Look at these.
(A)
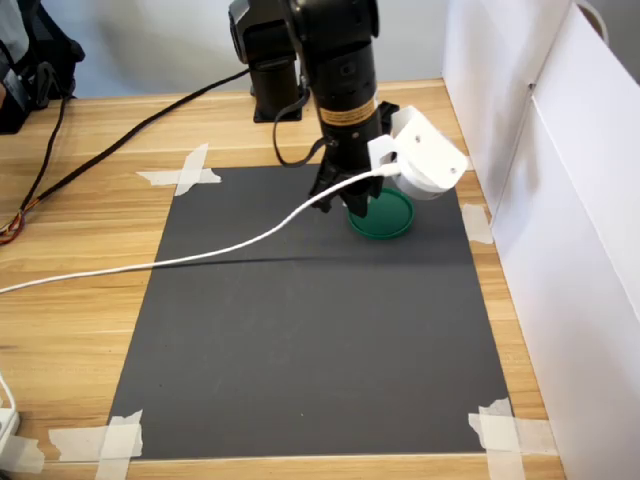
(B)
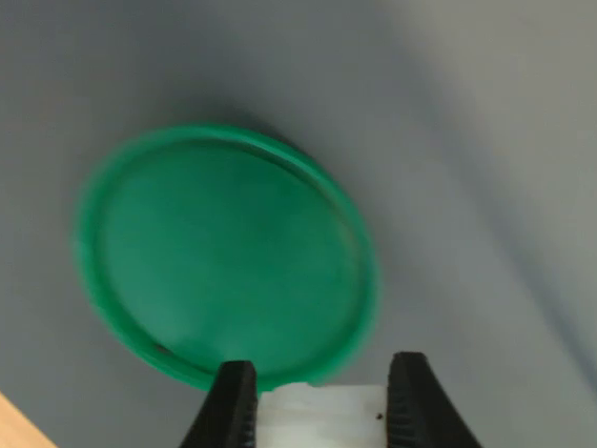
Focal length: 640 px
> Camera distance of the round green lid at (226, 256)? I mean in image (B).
Roughly 0.190 m.
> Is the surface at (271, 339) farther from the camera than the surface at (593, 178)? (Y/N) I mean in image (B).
Y.
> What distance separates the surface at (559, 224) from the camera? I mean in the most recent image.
Roughly 0.170 m.
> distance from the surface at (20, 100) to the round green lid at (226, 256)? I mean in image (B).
Roughly 0.072 m.
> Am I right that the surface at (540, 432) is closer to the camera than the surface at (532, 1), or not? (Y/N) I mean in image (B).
N.
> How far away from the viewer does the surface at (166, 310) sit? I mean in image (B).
Roughly 0.202 m.
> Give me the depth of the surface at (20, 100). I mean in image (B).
Roughly 0.180 m.
